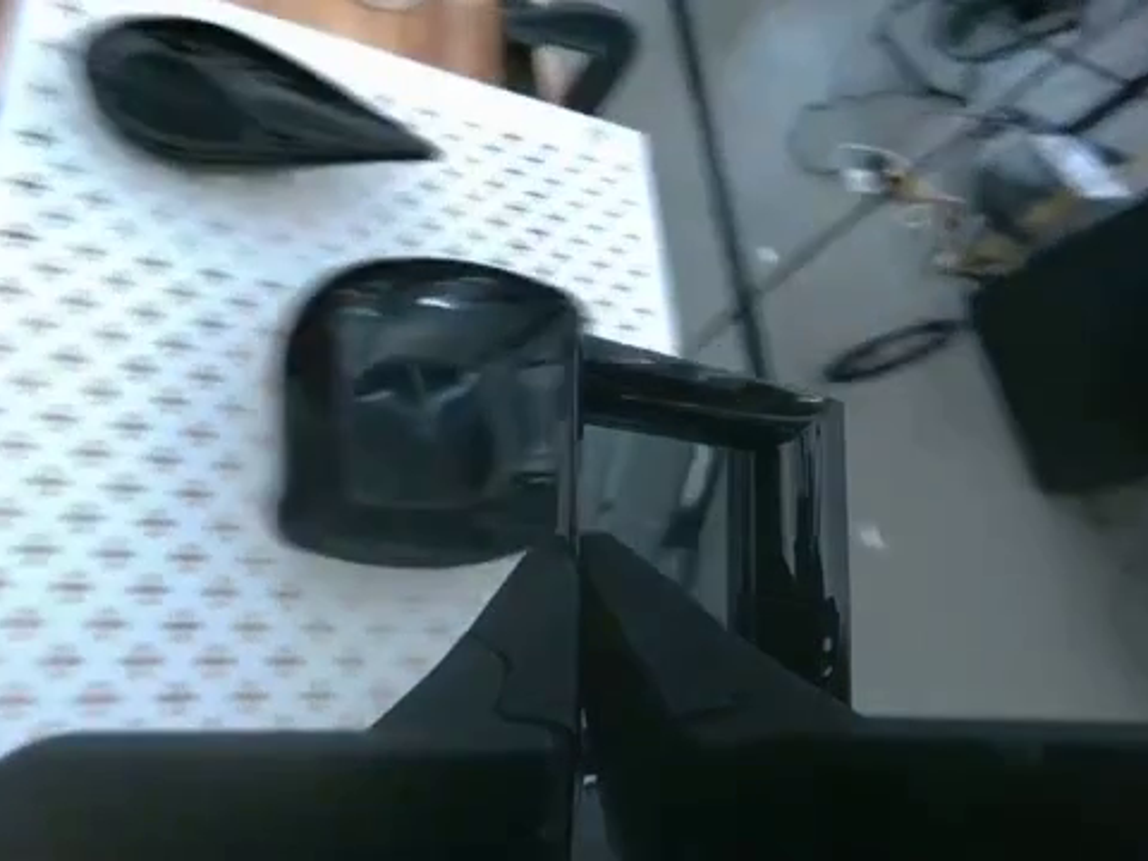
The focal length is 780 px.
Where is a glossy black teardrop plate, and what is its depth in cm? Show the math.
Position in the image: (429, 355)
Edges: (422, 564), (435, 261)
Apparent span = √((435 - 422)² + (564 - 261)²) = 303 px
Real span ≈ 8.1 cm
Distance from the camera = focal length × real span / apparent span = 780 × 8.1 / 303 = 20.9 cm
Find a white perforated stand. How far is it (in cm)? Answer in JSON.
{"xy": [94, 599], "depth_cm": 17.2}
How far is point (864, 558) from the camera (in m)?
1.67
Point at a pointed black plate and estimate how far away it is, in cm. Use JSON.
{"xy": [206, 96], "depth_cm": 21.7}
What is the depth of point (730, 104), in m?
2.13
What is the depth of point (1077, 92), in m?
2.87
